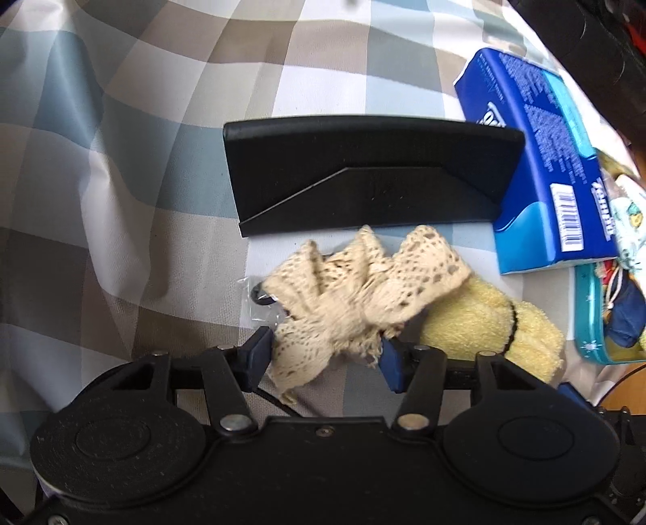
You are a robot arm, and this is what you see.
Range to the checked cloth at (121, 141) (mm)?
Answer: The checked cloth at (121, 141) sits about 141 mm away.
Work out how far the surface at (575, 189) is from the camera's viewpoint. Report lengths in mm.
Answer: Around 133 mm.
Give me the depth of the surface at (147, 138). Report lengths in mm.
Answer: That's 157 mm.
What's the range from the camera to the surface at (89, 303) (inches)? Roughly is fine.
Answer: Roughly 5 in.
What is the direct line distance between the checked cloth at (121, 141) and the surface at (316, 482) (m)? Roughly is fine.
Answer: Approximately 0.19 m.
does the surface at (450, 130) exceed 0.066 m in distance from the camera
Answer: yes
